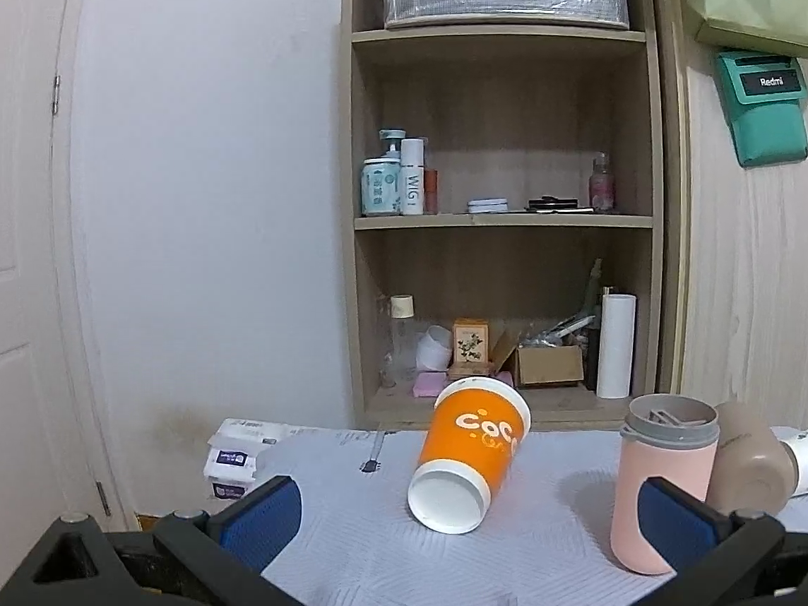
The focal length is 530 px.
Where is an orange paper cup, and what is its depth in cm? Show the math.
Pixel: (482, 417)
Endpoints: (427, 435), (505, 475)
Size in the image = √((505 - 427)² + (475 - 435)²) = 88 px
Real size ≈ 7.0 cm
Depth = focal length · real size / size in the image = 530 · 7.0 / 88 = 42.2 cm
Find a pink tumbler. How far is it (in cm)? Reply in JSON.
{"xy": [670, 434], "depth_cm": 29.1}
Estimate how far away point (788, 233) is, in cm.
69.4
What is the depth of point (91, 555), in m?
0.07
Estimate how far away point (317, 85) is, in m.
1.04
